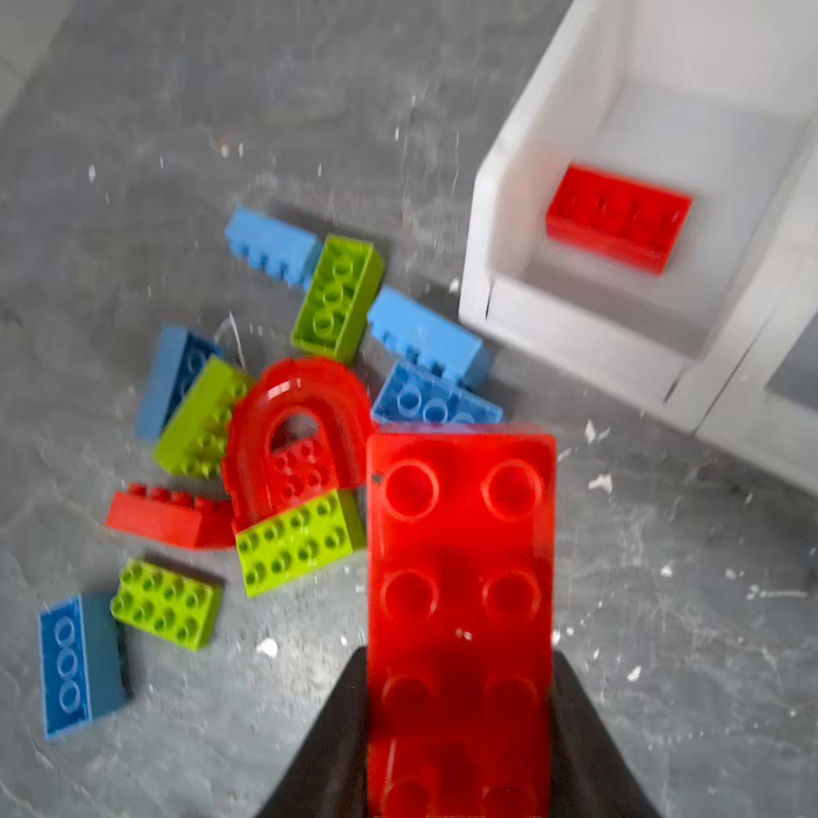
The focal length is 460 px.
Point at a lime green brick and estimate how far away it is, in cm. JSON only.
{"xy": [330, 325], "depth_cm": 27.0}
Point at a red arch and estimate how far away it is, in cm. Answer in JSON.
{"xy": [311, 387], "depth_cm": 26.1}
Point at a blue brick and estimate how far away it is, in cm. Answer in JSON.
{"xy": [84, 691], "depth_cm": 25.3}
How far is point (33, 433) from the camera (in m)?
0.328
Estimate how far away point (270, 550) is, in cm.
24.1
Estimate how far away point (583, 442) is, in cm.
23.3
